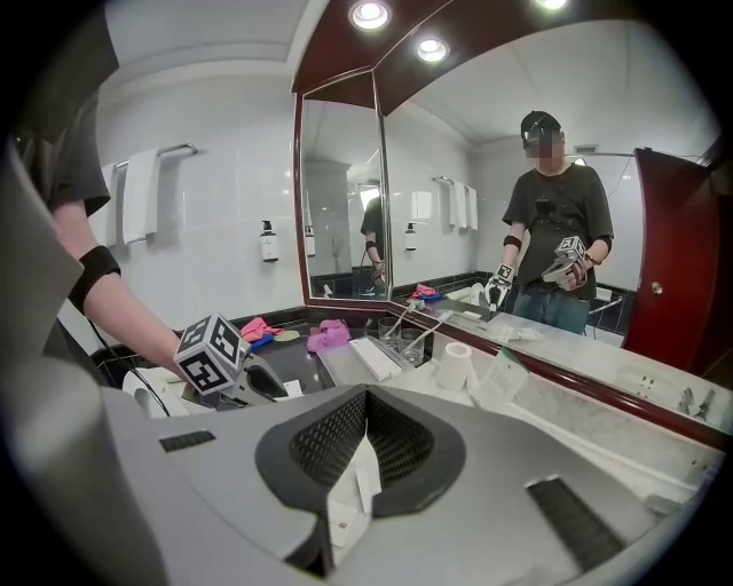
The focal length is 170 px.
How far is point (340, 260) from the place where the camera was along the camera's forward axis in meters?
0.95

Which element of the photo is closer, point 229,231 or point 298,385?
point 298,385

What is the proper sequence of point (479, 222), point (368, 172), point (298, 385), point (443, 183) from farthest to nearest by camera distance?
point (479, 222) → point (443, 183) → point (368, 172) → point (298, 385)

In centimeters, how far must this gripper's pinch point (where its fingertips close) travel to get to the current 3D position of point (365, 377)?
31.6

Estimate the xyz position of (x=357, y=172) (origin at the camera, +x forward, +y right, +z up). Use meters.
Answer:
(0.832, -0.062, 0.689)

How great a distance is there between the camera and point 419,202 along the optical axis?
1.04 m

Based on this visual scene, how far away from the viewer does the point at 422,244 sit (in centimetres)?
111.5

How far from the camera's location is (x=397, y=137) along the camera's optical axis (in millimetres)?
857

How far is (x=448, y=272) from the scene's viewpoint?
4.412 ft

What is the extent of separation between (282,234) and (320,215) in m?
0.24

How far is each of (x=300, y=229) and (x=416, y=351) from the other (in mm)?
667

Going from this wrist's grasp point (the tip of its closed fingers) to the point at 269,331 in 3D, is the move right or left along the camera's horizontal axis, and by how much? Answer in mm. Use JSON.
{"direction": "left", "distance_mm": 416}

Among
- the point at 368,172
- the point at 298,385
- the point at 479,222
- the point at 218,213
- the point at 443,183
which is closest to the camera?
the point at 298,385

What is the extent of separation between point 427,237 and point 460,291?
0.65 m

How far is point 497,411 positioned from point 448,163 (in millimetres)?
1621

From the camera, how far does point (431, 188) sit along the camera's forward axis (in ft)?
3.51

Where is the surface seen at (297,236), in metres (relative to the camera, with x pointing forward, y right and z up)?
(0.702, -0.316, 0.265)

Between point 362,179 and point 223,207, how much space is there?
70.5 centimetres

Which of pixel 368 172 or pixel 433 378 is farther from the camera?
pixel 368 172

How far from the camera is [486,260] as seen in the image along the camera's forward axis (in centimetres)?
149.9

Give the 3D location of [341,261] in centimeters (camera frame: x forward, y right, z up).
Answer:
(95.3, -15.4, 19.8)

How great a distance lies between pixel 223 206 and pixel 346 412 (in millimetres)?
826

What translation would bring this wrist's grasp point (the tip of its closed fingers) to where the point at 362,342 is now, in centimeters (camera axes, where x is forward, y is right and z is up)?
(42.2, -1.4, -9.2)

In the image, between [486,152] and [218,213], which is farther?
[486,152]

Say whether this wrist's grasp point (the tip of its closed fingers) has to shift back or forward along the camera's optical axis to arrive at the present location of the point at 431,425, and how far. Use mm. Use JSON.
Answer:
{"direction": "back", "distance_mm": 39}

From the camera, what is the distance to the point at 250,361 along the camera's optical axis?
257 mm

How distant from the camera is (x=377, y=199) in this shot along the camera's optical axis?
907 mm
